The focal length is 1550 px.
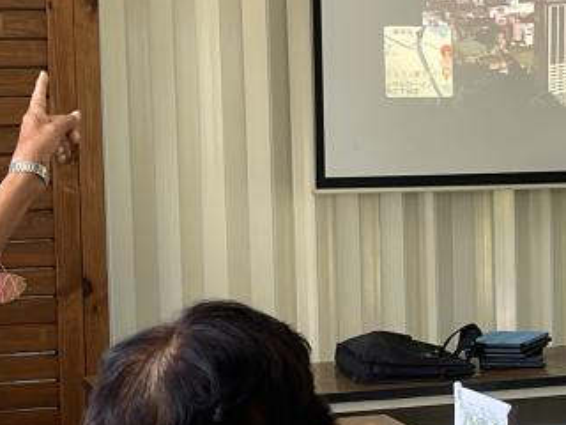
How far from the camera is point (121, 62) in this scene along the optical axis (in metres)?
5.84

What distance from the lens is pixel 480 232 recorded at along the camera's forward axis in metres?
6.25

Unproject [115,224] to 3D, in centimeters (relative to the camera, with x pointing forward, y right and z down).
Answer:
(587, -62, 5)

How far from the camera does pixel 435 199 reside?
6182 mm

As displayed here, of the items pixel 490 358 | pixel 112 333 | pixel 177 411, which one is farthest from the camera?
pixel 112 333

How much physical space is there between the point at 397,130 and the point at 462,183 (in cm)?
34

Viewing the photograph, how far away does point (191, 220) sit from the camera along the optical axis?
5.95 metres

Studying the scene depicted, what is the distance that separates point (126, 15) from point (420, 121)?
3.87 ft

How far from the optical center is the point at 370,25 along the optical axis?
595cm

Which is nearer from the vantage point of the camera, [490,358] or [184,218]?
[490,358]

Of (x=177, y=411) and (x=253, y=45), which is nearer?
(x=177, y=411)

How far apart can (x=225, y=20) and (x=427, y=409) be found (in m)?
1.87

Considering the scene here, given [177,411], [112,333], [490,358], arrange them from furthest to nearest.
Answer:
[112,333]
[490,358]
[177,411]

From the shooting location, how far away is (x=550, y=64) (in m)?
6.18

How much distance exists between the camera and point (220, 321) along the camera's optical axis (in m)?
1.55

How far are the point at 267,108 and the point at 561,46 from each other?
1.23 m

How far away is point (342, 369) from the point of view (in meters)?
4.76

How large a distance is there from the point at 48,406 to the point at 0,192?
7.35ft

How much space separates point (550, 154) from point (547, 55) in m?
0.40

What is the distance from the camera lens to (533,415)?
4.79m

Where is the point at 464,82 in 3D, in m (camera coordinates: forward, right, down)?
(6.08, 0.71, -0.51)

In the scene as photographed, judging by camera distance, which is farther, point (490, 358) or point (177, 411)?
point (490, 358)

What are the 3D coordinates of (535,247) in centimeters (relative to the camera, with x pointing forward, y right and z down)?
(633, 104, 14)
